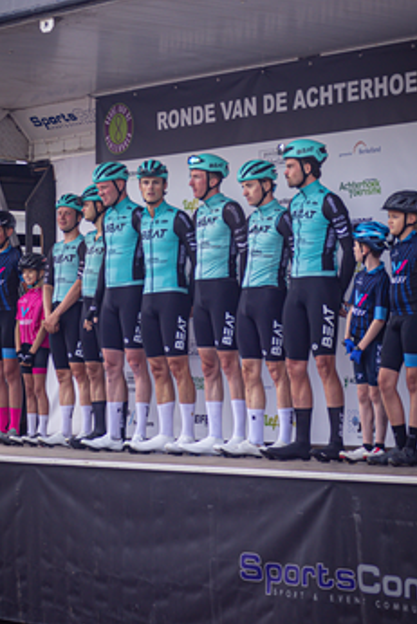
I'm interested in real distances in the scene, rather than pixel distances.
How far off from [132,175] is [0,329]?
82.2 inches

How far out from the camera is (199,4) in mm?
8793

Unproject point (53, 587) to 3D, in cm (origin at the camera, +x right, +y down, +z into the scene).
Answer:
(-113, 201, 897)

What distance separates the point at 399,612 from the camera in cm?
708

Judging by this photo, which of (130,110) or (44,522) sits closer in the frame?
(44,522)

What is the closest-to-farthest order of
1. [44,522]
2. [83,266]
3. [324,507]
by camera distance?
1. [324,507]
2. [44,522]
3. [83,266]

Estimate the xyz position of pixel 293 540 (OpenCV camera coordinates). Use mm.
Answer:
(524, 1408, 7580)

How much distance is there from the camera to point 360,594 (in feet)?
23.8

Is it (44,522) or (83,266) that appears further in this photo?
(83,266)

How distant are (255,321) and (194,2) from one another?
270 centimetres

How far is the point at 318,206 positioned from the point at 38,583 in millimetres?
3588

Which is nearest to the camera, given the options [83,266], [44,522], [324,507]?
[324,507]

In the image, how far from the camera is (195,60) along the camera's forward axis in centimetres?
1086

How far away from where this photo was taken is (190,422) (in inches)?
425

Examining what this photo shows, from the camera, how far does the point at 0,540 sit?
931cm

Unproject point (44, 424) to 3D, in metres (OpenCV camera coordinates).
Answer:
(-1.65, 1.13, 12.21)

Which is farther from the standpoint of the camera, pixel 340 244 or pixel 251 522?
pixel 340 244

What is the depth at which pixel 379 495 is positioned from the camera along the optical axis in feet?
23.5

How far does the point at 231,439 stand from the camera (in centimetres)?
1012

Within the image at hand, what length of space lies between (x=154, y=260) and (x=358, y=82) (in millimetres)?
2352

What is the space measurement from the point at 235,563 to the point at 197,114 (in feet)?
16.5

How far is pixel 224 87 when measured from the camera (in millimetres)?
11236

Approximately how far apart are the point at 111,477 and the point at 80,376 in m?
3.18
